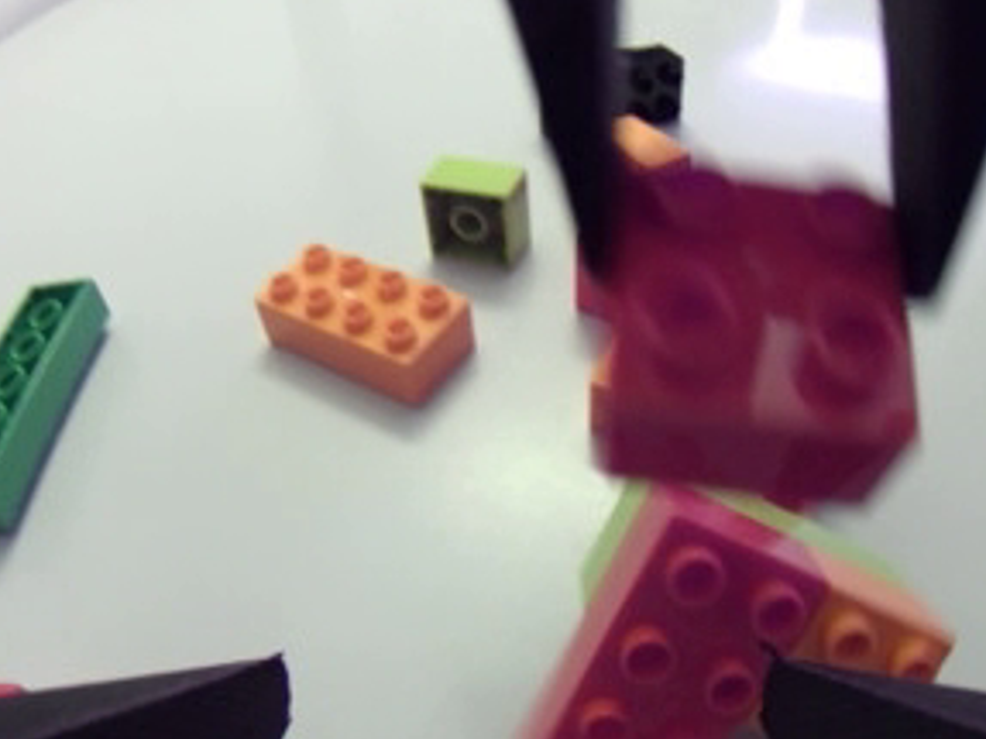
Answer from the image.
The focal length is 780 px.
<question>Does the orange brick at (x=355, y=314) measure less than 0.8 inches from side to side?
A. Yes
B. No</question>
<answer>B</answer>
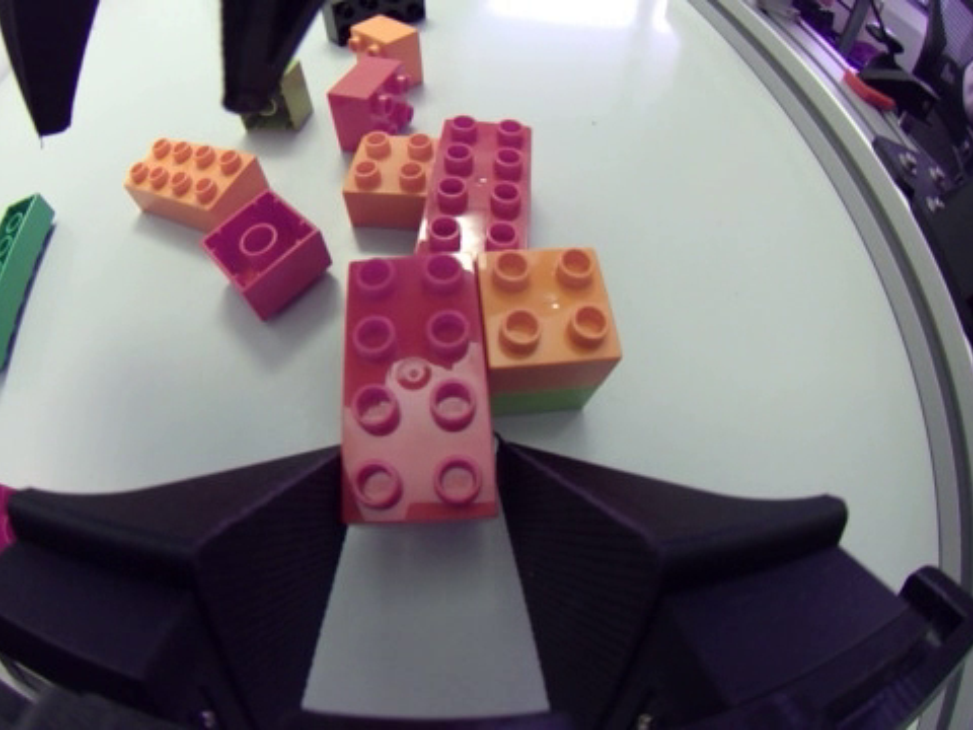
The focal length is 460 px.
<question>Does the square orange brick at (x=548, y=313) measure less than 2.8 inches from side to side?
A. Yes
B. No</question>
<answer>A</answer>
